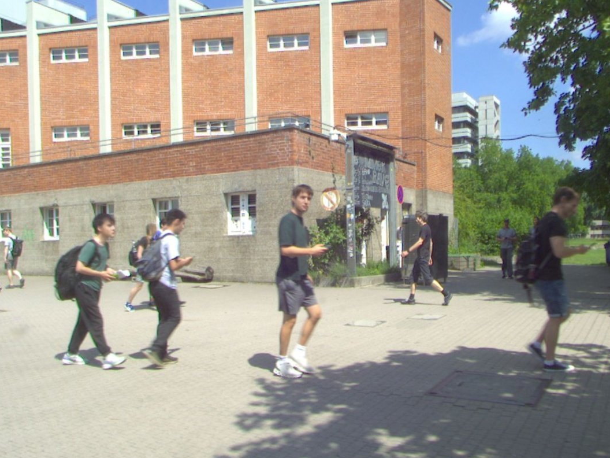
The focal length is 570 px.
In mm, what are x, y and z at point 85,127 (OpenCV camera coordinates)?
(-9877, -4374, 25611)

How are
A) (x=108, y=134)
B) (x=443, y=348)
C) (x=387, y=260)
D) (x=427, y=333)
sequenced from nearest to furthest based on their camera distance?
1. (x=443, y=348)
2. (x=427, y=333)
3. (x=387, y=260)
4. (x=108, y=134)

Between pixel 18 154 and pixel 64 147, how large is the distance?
85.5 inches

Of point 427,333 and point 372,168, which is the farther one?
point 372,168

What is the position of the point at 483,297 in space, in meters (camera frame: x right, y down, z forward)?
(3.74, 1.38, 11.81)

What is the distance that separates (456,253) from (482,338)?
15.9m

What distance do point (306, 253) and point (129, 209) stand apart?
1451 cm

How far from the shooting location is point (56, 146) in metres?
25.3

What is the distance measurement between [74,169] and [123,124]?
5.44 meters

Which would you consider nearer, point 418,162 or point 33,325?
point 33,325

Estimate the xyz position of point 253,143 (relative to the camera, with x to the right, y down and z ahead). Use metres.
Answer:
(-1.45, -2.32, 16.13)

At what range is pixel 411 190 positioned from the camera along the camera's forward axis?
22.9m

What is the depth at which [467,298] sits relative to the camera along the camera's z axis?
11.6m

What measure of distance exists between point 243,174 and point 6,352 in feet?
31.5

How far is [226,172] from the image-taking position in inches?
657

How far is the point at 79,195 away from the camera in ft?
66.0

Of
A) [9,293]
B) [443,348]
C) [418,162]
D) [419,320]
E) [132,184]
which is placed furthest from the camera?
[418,162]

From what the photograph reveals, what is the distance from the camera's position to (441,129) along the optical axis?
2528 centimetres

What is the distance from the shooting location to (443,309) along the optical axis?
10095 millimetres

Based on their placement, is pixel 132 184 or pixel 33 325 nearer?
pixel 33 325

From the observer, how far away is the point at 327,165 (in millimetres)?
16954

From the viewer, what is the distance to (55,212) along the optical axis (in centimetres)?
2116

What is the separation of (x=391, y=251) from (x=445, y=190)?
9007 mm
